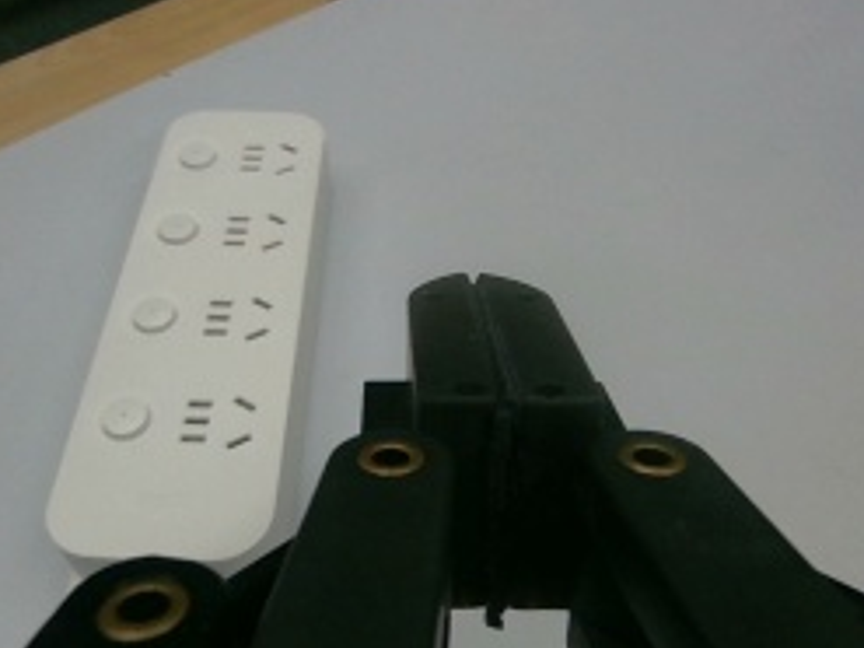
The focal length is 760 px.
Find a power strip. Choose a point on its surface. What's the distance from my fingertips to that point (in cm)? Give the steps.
Where the fingertips would meet: at (487, 388), depth ~ 11.2 cm
Power strip: at (176, 481), depth ~ 22.7 cm
Forward = object depth - fingertip depth = 22.7 - 11.2 = 11.5 cm
Right of the fingertips ~ -8.3 cm
Down from the fingertips ~ 3.0 cm
Total distance = sqrt(forward**2 + right**2 + down**2) = sqrt(11.5**2 + (-8.3)**2 + 3.0**2) = 14.5 cm
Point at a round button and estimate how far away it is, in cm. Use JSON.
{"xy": [127, 415], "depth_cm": 23.8}
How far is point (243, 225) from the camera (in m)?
0.289
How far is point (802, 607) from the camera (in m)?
0.058
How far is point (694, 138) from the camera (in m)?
0.379
